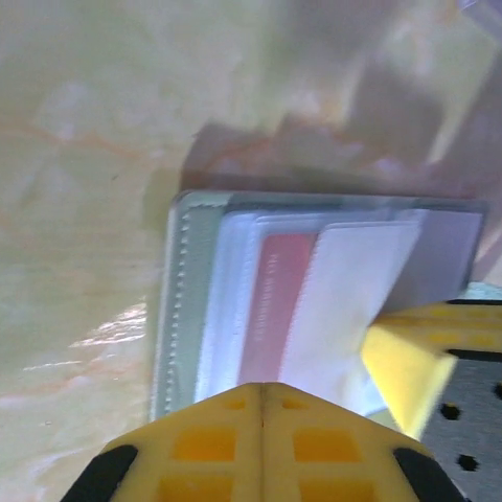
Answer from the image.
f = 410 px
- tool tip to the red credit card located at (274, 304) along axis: 32 millimetres
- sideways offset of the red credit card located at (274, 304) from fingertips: Right 3 millimetres
